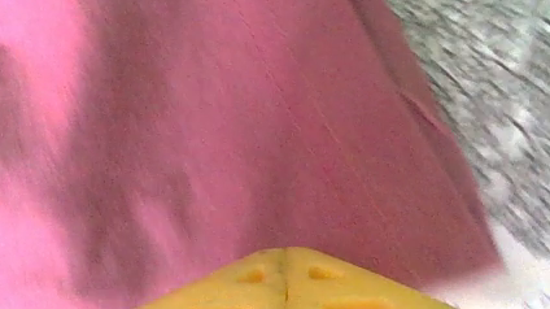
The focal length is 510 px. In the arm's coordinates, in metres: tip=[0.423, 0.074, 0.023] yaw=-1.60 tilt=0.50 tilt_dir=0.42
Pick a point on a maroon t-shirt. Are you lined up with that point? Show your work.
Maroon t-shirt: at (119, 29)
Where the gripper would land: (295, 256)
Offset right in the image ≈ -0.037 m
Offset up in the image ≈ 0.048 m
Image right, in the arm's axes = (cos(yaw), sin(yaw)) = (cos(-1.60), sin(-1.60)) = (-0.029, -1.000)
Image up, in the arm's axes = (-sin(yaw), cos(yaw)) = (1.000, -0.029)
Move = offset right × image right + offset up × image up = -0.037 × (-0.029, -1.000) + 0.048 × (1.000, -0.029) = (0.049, 0.036) m
Target = tip + move = (0.423, 0.074) + (0.049, 0.036) = (0.472, 0.110) m
Distance to move = √(0.049² + 0.036²) = 0.061 m
Lined up (within 0.02 m)? 0.061 ≥ 0.02, so no
